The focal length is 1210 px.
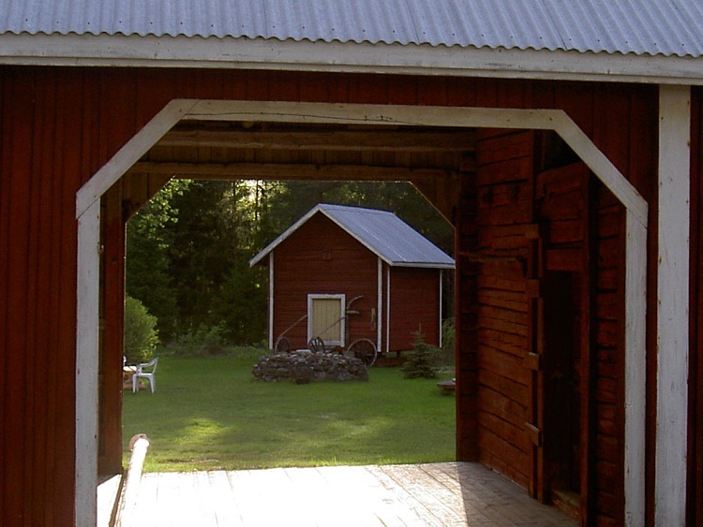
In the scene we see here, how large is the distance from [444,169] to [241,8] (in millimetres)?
5434

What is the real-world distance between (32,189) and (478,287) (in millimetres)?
5930

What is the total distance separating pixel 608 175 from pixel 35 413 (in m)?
3.56

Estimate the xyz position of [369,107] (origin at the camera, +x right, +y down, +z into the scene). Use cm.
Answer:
(11, -90, 701)

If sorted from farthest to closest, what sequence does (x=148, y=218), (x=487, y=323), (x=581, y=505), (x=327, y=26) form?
(x=148, y=218)
(x=487, y=323)
(x=581, y=505)
(x=327, y=26)

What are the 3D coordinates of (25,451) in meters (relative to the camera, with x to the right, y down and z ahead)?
(-1.80, 1.04, 6.67)

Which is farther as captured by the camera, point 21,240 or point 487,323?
point 487,323

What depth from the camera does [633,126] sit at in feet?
23.4

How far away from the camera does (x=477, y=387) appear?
38.7ft

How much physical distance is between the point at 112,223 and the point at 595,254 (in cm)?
467

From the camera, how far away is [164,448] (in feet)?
46.5

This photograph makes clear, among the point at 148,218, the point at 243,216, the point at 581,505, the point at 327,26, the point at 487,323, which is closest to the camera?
the point at 327,26

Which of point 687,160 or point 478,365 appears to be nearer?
point 687,160

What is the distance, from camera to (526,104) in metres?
7.04

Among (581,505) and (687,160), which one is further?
(581,505)

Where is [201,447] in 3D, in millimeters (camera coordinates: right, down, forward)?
(-1795, 2204, 14349)

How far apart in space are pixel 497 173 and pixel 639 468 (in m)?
4.30

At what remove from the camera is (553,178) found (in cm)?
930

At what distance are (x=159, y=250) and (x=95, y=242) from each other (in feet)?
101

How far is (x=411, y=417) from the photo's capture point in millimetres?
18115

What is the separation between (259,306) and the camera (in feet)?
122

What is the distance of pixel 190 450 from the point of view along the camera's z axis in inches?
552

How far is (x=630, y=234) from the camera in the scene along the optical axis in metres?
7.18
